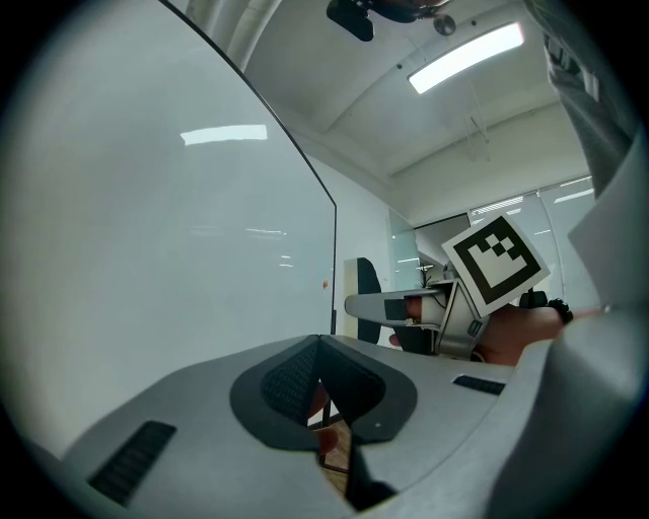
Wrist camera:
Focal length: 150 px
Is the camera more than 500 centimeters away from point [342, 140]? no
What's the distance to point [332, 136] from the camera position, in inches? 70.4 inches
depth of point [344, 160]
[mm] 1968 millimeters
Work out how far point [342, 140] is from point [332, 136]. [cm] 19.1 centimeters
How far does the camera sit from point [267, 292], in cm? 32.6 centimeters
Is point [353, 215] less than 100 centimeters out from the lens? no
